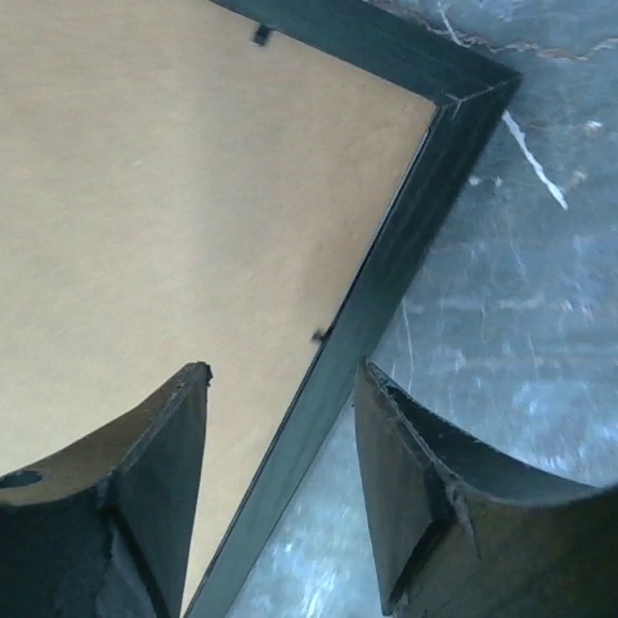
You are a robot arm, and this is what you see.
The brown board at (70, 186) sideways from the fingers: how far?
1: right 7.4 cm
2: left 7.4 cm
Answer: 2
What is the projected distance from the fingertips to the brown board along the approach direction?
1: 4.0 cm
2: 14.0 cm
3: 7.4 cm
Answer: 3
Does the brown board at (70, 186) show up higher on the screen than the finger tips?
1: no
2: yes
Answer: 2
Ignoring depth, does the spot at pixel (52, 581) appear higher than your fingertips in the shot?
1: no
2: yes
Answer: 1
